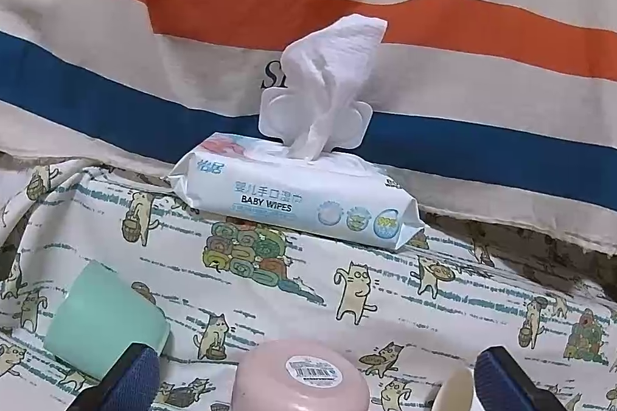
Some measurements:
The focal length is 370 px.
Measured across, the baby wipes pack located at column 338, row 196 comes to 6.0 cm.
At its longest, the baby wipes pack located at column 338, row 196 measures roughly 20.5 cm.
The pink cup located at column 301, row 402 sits 18.5 cm from the camera.
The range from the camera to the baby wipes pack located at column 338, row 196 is 30.0 cm.
